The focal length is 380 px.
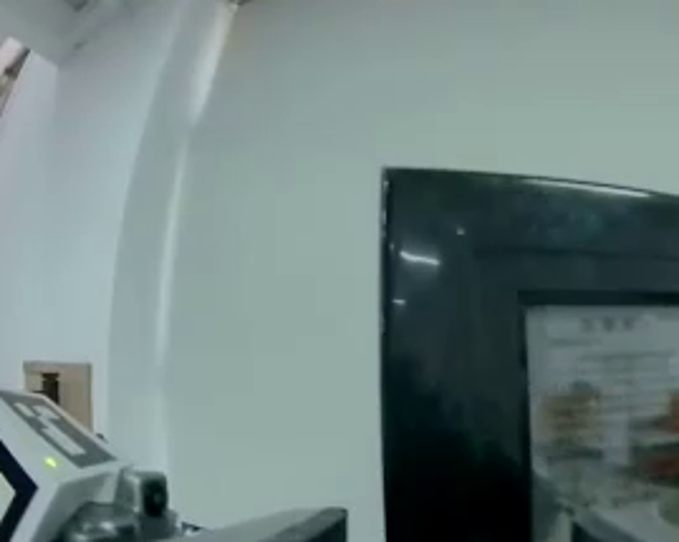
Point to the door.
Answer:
[458, 427]

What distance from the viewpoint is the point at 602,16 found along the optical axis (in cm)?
84.5

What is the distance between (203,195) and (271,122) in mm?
336

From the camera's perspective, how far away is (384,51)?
3.765 ft

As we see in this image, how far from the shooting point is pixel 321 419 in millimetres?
938

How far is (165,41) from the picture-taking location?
4.514ft

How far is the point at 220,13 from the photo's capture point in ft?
5.158

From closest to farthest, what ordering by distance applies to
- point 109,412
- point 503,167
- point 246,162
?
1. point 503,167
2. point 109,412
3. point 246,162

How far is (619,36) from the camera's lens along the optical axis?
0.806m

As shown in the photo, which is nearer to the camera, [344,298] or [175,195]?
[344,298]

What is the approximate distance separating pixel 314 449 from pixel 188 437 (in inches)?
19.08

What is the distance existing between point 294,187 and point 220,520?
1.020 meters

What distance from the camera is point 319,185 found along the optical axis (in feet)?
3.663

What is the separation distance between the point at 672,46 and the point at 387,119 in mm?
843

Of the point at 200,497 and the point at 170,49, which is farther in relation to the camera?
the point at 170,49

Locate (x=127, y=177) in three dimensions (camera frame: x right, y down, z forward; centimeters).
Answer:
(-69.7, -30.7, 125.2)

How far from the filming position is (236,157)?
1326mm

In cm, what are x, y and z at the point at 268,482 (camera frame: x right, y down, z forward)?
(-22.1, 57.0, 98.4)
